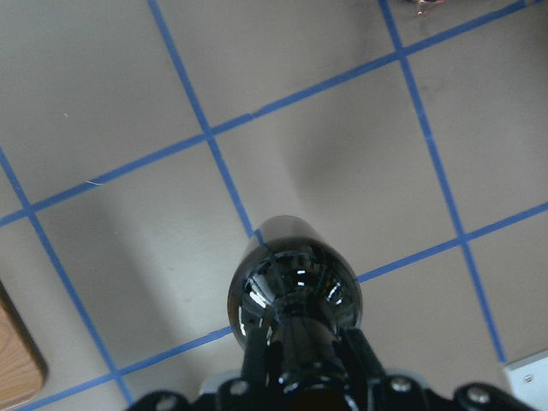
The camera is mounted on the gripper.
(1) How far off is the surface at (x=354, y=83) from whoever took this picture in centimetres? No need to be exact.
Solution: approximately 47 centimetres
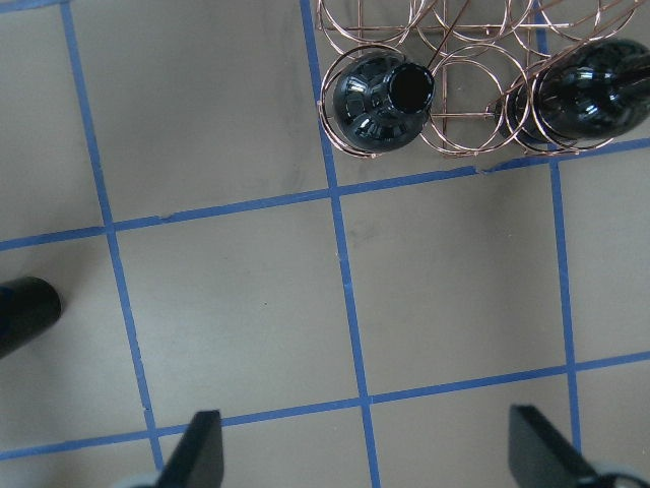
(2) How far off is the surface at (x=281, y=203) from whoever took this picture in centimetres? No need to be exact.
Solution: approximately 51 centimetres
